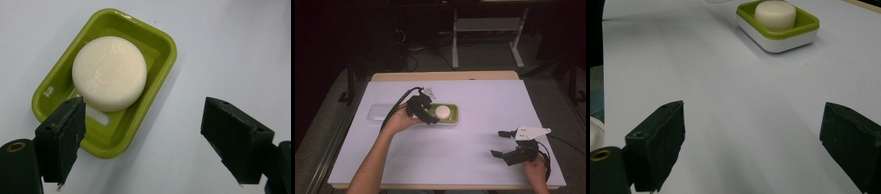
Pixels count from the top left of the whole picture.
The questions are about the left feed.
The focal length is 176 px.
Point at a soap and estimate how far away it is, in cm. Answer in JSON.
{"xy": [109, 73], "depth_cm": 14.9}
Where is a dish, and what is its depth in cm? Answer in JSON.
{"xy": [159, 48], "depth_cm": 18.4}
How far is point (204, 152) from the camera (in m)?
0.177
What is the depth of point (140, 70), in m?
0.151
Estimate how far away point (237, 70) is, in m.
0.202
